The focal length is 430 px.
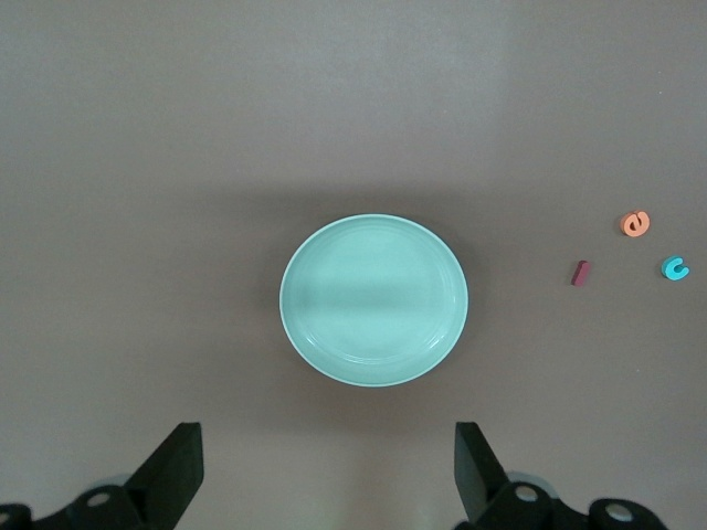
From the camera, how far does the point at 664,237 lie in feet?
1.46

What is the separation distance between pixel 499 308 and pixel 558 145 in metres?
0.18

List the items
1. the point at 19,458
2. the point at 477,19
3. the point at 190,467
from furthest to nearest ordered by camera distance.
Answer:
the point at 19,458
the point at 477,19
the point at 190,467

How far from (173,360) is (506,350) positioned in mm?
390

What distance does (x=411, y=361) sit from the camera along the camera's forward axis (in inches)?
18.90

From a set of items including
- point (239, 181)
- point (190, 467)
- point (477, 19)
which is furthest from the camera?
point (239, 181)

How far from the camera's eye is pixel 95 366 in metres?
0.51

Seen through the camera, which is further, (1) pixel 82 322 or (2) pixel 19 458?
(2) pixel 19 458

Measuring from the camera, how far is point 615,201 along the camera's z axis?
1.420 feet

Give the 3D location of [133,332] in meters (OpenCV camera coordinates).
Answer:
(-0.260, 0.073, 0.495)

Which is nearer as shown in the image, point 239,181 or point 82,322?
point 239,181

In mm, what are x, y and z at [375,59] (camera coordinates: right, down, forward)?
(17, -195, 395)

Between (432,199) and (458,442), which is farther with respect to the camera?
(432,199)

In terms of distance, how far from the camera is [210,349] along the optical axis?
19.68 inches

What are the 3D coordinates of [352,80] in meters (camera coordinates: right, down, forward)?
(-0.004, -0.179, 0.401)

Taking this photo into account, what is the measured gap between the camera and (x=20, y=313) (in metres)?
0.49

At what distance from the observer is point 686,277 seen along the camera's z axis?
18.03 inches

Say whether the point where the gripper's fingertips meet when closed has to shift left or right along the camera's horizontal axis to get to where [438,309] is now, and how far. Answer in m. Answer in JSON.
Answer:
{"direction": "right", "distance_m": 0.099}

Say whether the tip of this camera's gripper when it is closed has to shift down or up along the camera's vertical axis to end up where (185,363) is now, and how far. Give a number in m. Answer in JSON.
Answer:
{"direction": "down", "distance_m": 0.050}

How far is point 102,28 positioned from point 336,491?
586 millimetres

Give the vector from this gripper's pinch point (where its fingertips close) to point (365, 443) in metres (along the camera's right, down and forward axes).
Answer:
(0.021, 0.157, 0.375)

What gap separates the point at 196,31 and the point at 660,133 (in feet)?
1.48

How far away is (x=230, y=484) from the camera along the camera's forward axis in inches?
22.31

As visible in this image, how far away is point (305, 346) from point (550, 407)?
1.006ft

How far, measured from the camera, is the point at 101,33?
394 millimetres

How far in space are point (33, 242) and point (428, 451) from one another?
519 mm

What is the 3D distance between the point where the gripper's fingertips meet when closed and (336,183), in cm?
30.8
